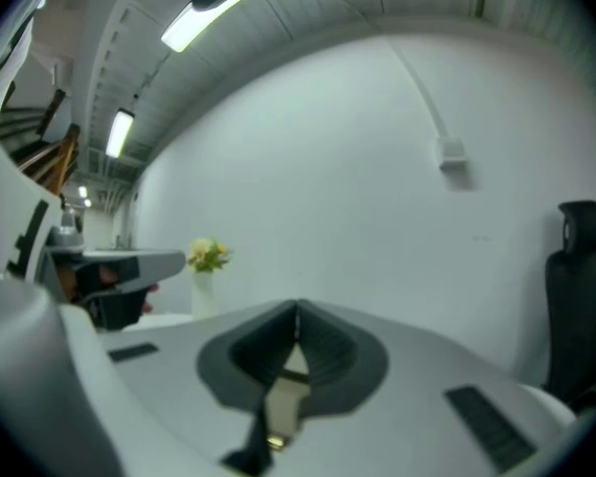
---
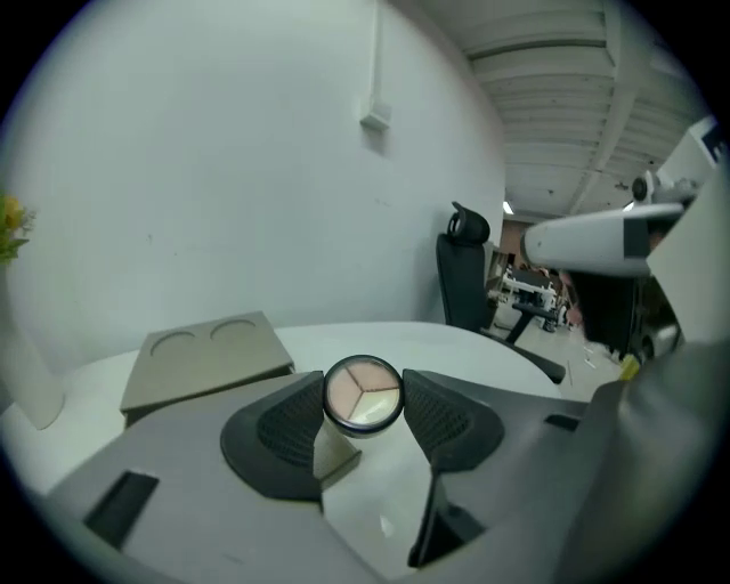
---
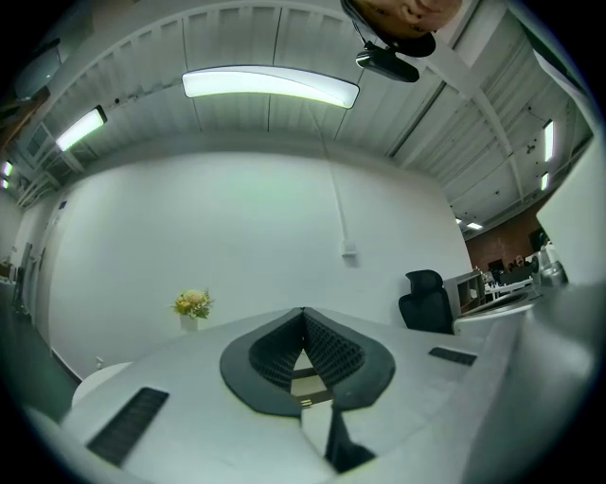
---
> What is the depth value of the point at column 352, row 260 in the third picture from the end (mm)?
475 mm
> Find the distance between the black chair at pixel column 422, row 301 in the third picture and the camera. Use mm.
704 mm
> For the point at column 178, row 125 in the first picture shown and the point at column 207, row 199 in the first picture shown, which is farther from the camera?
The point at column 178, row 125 in the first picture shown
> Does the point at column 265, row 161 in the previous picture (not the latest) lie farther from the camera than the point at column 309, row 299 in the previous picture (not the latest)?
No
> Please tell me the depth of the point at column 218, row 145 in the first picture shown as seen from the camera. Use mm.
844 mm
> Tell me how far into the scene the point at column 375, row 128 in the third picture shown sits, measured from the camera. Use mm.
1220 mm
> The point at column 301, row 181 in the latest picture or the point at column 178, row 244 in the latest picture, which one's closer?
The point at column 178, row 244 in the latest picture
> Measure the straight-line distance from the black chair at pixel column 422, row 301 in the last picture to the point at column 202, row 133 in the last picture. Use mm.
2374 mm
